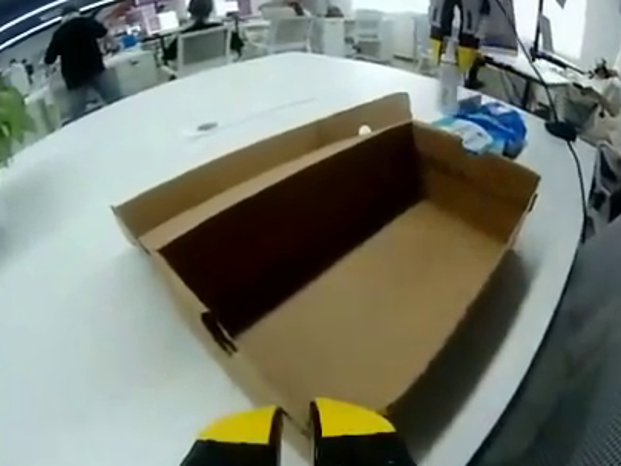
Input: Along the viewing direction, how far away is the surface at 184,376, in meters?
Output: 0.210 meters
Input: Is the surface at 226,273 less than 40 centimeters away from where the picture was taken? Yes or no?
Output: yes
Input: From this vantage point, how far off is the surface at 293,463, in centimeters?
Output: 16.2 centimeters
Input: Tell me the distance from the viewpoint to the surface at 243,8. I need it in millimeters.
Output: 3101 millimeters
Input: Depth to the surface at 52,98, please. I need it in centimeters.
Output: 204.8 centimeters
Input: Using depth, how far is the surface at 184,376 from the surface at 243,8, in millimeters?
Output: 4069 millimeters
